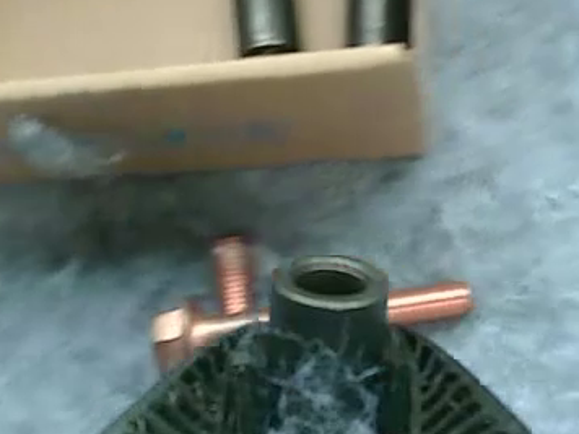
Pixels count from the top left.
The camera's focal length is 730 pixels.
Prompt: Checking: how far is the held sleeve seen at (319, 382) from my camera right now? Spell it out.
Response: one hundred ten millimetres

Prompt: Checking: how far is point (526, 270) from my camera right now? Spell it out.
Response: one hundred seventy-six millimetres

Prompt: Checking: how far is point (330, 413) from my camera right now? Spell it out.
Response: one hundred twelve millimetres

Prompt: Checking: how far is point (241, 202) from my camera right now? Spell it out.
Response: two hundred two millimetres

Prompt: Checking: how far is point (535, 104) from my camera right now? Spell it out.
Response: one hundred eighty-seven millimetres

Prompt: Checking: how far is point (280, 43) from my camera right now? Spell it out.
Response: one hundred ninety-four millimetres

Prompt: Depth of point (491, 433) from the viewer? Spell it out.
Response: ninety-five millimetres

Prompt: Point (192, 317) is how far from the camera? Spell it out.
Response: one hundred eighty-two millimetres

